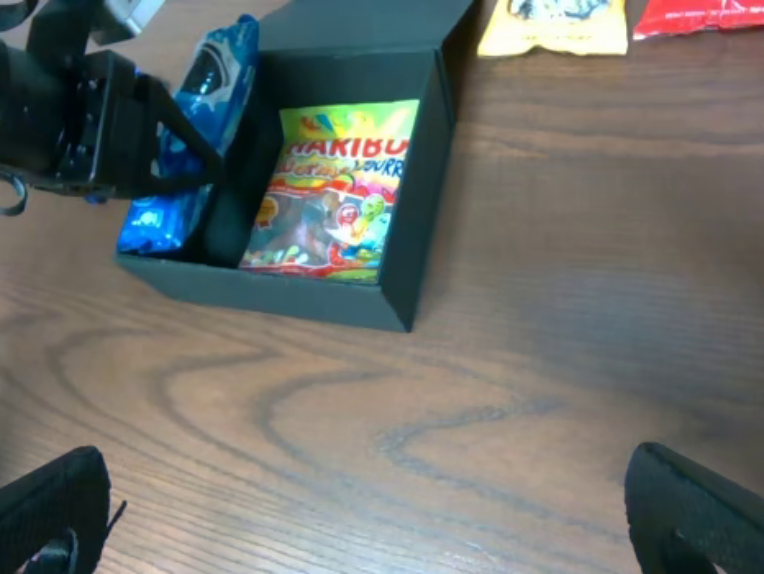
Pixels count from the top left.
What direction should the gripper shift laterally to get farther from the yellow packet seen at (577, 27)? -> left
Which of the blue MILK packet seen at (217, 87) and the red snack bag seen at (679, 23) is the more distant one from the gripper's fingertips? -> red snack bag
